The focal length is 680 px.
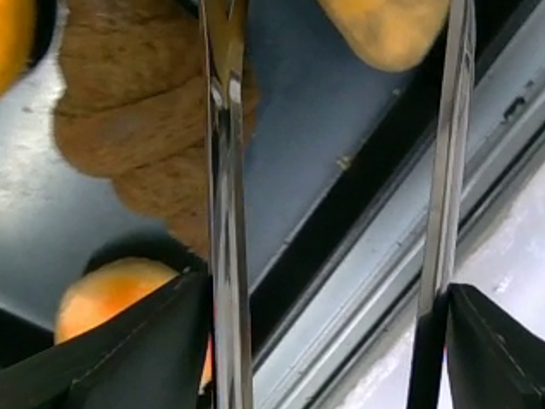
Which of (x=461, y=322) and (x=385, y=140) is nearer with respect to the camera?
(x=461, y=322)

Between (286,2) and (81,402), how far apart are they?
20.0cm

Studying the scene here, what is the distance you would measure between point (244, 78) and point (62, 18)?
0.219 ft

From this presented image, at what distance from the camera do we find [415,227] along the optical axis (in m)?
0.286

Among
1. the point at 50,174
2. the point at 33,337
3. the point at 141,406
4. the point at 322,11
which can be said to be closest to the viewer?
the point at 141,406

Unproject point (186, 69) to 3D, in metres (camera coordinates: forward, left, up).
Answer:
(0.222, 0.027, 0.043)

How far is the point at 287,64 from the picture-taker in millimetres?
265

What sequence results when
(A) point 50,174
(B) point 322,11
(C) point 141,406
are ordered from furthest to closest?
(A) point 50,174, (B) point 322,11, (C) point 141,406

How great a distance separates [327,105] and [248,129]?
0.109 feet

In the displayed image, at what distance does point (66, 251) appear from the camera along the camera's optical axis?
291 millimetres

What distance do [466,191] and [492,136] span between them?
0.026 m

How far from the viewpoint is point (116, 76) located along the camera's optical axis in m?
0.222

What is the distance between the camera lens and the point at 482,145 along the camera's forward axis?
282 millimetres

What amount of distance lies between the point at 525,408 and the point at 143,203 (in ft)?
0.607

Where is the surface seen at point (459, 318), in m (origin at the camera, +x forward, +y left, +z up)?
(0.124, -0.035, -0.021)

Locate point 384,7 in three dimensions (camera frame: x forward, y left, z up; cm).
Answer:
(22.8, -3.8, 6.7)

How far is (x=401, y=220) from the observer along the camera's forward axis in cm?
28.0

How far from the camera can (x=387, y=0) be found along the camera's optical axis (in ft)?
0.743

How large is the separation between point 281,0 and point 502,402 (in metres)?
0.199

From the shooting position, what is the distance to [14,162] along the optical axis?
27.5 centimetres

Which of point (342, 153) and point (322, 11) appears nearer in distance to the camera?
point (322, 11)

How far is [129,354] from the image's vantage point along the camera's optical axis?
104mm
